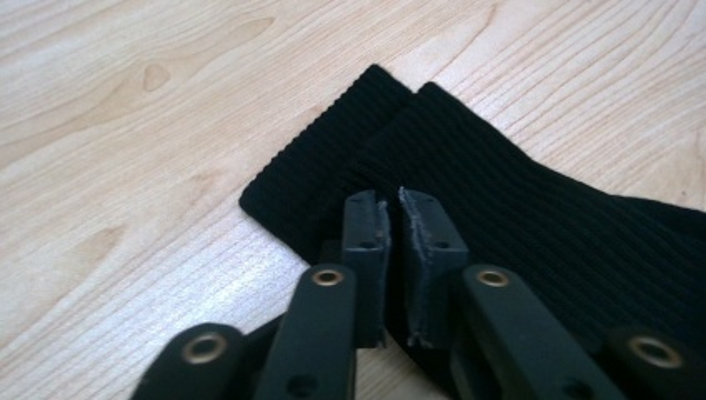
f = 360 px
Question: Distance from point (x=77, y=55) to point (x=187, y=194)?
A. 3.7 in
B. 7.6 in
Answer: A. 3.7 in

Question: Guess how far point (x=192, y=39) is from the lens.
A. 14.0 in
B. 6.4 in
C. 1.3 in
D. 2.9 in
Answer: B. 6.4 in

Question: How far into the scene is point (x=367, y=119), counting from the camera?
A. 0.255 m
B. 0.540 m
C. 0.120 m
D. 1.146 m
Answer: C. 0.120 m

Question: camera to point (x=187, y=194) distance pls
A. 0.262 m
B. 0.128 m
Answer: B. 0.128 m

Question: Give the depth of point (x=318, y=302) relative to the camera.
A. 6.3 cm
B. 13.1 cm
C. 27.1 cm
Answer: A. 6.3 cm

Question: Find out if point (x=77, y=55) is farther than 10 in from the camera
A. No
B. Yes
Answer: A. No

